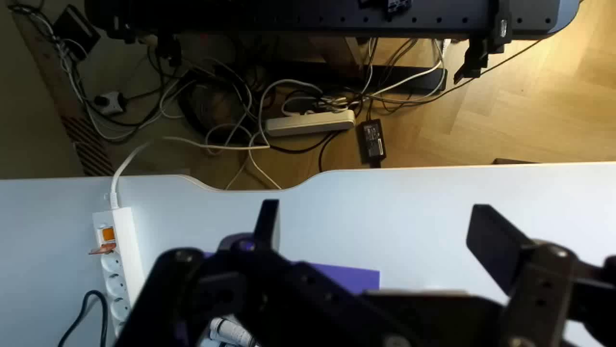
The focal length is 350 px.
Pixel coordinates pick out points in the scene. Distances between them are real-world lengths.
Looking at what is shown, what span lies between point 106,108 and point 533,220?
1.711m

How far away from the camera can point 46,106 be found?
5.268ft

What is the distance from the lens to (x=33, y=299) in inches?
27.45

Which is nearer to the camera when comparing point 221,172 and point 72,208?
point 72,208

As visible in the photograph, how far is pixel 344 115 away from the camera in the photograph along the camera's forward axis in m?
1.317

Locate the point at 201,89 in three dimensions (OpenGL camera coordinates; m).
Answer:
(-0.461, 0.366, -1.510)

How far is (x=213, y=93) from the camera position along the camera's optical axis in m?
1.498

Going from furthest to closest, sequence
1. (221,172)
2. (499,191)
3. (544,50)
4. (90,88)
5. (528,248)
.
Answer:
(90,88) → (221,172) → (544,50) → (499,191) → (528,248)

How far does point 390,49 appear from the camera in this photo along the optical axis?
1.333m

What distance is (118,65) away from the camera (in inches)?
63.27

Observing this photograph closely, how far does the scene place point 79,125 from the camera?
166.7 centimetres

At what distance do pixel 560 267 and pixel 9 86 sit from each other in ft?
6.406

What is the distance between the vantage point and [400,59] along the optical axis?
1.328 meters

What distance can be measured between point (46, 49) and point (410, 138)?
1.721 m

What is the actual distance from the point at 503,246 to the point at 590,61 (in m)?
1.438

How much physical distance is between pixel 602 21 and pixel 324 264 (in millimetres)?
1319

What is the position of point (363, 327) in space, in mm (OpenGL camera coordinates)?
(11, -32, -73)

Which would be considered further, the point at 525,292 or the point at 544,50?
the point at 544,50

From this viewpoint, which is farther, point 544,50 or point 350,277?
point 544,50

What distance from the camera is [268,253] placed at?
11.3 cm

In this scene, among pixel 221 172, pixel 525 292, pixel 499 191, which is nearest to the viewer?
pixel 525 292

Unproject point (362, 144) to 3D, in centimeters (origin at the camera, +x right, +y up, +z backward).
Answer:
(20.6, 11.9, -137.3)

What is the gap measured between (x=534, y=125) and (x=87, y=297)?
4.579 ft
